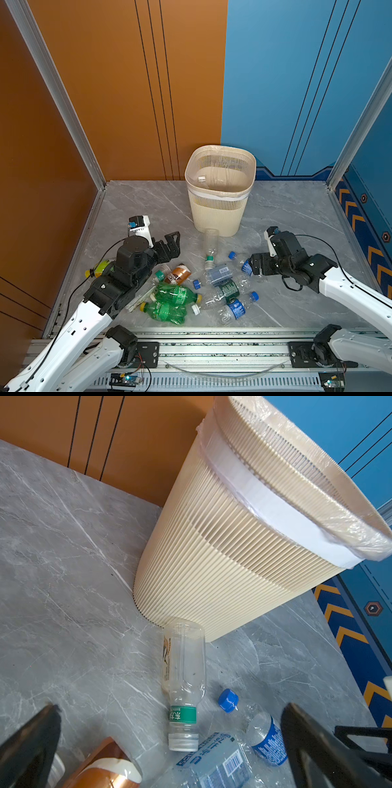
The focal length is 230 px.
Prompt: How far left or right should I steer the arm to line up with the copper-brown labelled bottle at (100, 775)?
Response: 6.6 centimeters left

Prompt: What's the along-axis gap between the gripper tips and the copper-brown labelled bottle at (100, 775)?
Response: 6.0 centimeters

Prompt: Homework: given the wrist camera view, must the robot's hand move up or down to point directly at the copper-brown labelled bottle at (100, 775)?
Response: Down

